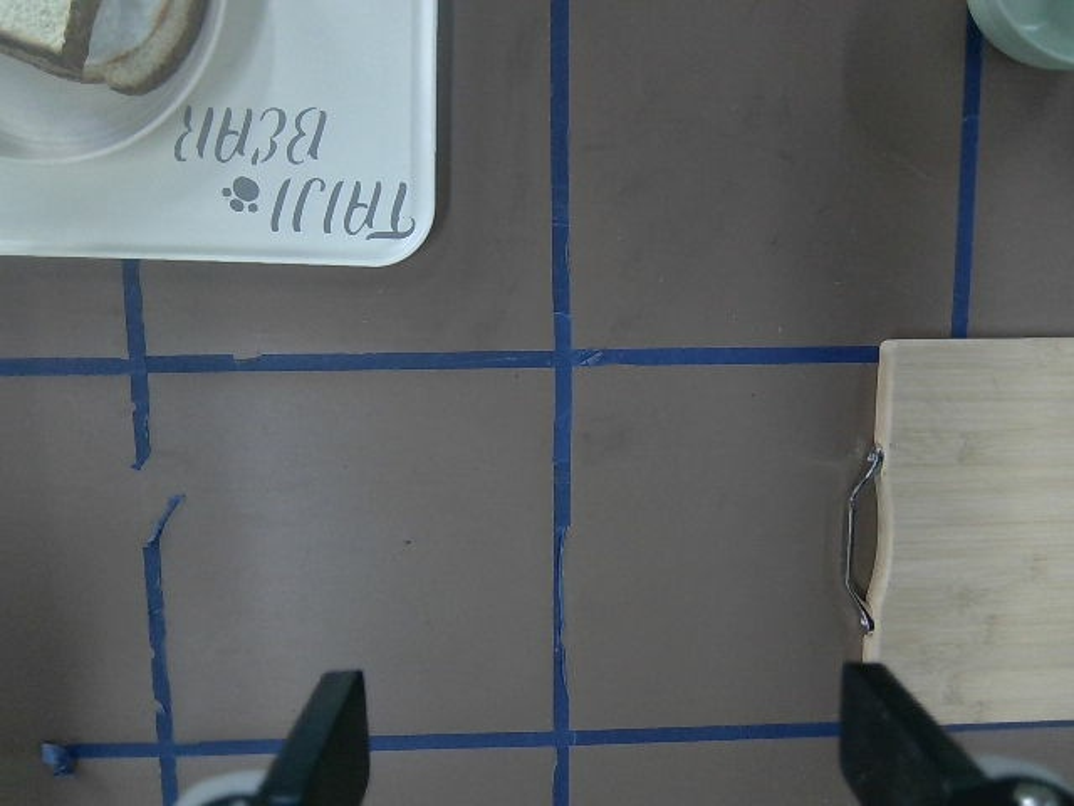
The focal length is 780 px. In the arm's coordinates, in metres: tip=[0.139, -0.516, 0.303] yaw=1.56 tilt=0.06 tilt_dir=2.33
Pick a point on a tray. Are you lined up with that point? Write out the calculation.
Tray: at (296, 158)
Spot straight below the gripper: (541, 464)
Error right in the picture ≈ -0.134 m
Error up in the picture ≈ 0.177 m
Picture right, in the arm's axes = (cos(yaw), sin(yaw)) = (cos(1.56), sin(1.56)) = (0.011, 1.000)
Picture up, in the arm's axes = (-sin(yaw), cos(yaw)) = (-1.000, 0.011)
Move = error right × picture right + error up × picture up = -0.134 × (0.011, 1.000) + 0.177 × (-1.000, 0.011) = (-0.178, -0.132) m
New position = tip + move = (0.139, -0.516) + (-0.178, -0.132) = (-0.039, -0.648) m
Distance to move = √((-0.178)² + (-0.132)²) = 0.222 m
Lined up (within 0.02 m)? 0.222 ≥ 0.02, so no
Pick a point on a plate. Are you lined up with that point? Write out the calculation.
Plate: at (54, 118)
Spot straight below the gripper: (541, 464)
Error right in the picture ≈ -0.265 m
Error up in the picture ≈ 0.199 m
Picture right, in the arm's axes = (cos(yaw), sin(yaw)) = (cos(1.56), sin(1.56)) = (0.011, 1.000)
Picture up, in the arm's axes = (-sin(yaw), cos(yaw)) = (-1.000, 0.011)
Move = error right × picture right + error up × picture up = -0.265 × (0.011, 1.000) + 0.199 × (-1.000, 0.011) = (-0.202, -0.263) m
New position = tip + move = (0.139, -0.516) + (-0.202, -0.263) = (-0.063, -0.779) m
Distance to move = √((-0.202)² + (-0.263)²) = 0.332 m
Lined up (within 0.02 m)? 0.332 ≥ 0.02, so no
